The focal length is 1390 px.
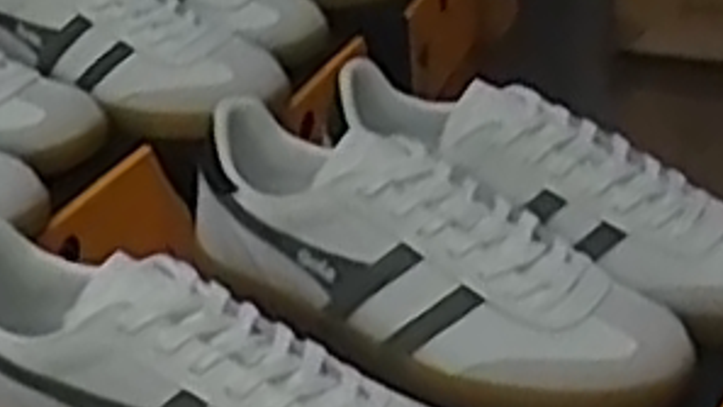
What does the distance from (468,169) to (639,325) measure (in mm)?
126

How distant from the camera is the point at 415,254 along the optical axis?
0.691 meters

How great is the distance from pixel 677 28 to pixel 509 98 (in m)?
0.685

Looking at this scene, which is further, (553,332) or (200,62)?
(200,62)

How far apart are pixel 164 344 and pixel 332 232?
13.3 cm

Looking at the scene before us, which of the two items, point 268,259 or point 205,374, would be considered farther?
point 268,259

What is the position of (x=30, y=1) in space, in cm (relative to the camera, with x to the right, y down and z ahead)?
(-23.8, -14.5, 100.2)

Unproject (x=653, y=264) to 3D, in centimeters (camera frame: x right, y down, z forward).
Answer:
(15.2, 3.2, 71.8)

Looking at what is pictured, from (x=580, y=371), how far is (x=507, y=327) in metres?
0.041

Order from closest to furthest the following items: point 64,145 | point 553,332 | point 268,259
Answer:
point 553,332
point 268,259
point 64,145

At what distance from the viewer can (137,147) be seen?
3.212 feet

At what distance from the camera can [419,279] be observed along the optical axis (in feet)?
2.270

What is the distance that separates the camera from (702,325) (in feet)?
2.322

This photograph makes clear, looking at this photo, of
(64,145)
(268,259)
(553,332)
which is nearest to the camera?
(553,332)

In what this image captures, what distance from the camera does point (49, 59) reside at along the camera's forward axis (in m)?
1.000

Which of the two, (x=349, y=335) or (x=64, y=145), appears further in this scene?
(x=64, y=145)

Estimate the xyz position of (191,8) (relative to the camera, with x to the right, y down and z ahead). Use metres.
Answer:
(-0.125, -0.143, 1.021)

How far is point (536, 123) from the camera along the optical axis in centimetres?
75.8

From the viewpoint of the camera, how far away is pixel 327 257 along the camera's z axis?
2.346ft

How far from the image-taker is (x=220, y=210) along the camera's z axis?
75.2 centimetres

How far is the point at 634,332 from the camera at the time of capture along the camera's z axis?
0.678 metres

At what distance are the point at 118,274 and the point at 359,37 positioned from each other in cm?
48.9
